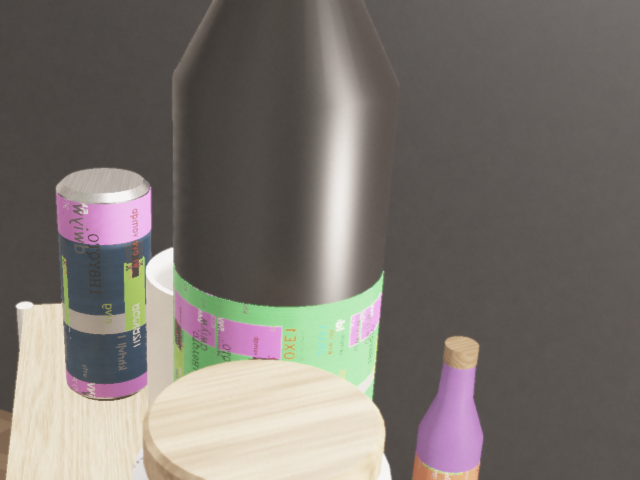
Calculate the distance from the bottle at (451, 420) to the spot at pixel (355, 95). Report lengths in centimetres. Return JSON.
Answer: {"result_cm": 55.9}
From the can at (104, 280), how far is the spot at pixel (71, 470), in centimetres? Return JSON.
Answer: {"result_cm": 10.6}
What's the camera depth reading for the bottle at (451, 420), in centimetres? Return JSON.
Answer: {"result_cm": 83.6}
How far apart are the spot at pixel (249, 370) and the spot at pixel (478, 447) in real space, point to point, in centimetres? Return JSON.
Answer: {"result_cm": 56.6}
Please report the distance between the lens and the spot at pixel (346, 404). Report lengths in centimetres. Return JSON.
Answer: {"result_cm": 31.0}
